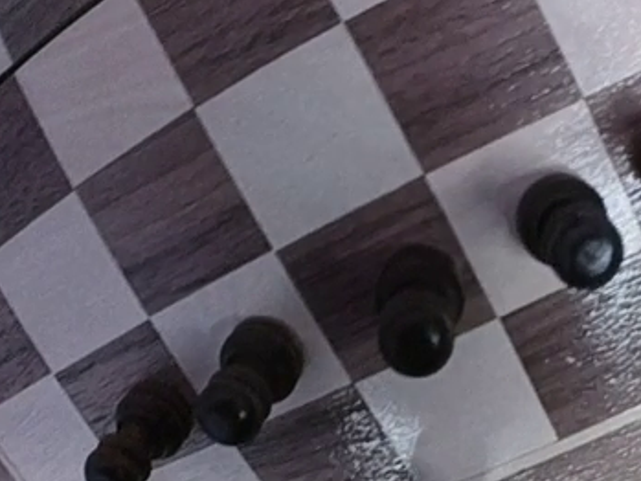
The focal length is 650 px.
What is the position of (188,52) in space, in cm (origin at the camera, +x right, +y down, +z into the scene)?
(-2.4, -3.4, 11.3)

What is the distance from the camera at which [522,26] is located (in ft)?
0.33

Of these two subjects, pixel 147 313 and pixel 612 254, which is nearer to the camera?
pixel 612 254

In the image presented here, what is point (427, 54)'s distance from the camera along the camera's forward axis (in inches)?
4.14

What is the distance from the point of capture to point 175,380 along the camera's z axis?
13.0 cm

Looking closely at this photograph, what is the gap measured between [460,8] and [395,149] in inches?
1.05

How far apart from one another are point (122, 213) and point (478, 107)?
69mm

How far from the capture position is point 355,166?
112mm

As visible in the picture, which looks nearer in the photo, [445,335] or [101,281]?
[445,335]

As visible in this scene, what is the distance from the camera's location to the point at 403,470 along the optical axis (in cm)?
12.7

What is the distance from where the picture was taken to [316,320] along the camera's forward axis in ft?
0.40

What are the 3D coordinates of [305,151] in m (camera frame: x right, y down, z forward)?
(-0.003, -0.016, 0.113)

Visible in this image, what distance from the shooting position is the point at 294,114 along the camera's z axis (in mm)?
112

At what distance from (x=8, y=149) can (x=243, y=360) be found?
0.219 ft

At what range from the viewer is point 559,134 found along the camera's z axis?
0.343ft

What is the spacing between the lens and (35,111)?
4.78 inches

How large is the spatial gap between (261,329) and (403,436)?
35mm

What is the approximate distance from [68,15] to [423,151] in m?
0.07

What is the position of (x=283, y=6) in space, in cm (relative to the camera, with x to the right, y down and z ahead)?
(-0.7, -4.0, 10.8)

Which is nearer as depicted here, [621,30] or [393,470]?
[621,30]

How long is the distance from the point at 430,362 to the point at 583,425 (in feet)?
0.16
